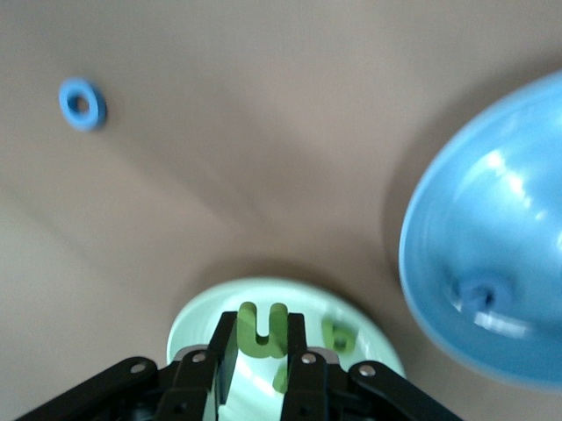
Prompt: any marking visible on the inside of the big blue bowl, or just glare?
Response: just shiny glare spots

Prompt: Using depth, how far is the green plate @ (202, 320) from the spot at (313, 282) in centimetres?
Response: 9.5 centimeters.

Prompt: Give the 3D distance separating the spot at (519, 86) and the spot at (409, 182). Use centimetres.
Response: 7.8 centimeters.

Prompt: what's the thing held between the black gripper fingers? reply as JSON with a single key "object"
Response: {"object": "green U-shaped piece"}

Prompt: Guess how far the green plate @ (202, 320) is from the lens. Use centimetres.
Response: 27.1 centimeters.

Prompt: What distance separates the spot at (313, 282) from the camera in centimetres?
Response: 25.9 centimeters.

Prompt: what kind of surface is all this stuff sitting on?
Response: It's a plain beige-grey surface with soft shadows on it.

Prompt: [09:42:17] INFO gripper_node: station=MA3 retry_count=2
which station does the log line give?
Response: The log line gives the station as MA3.

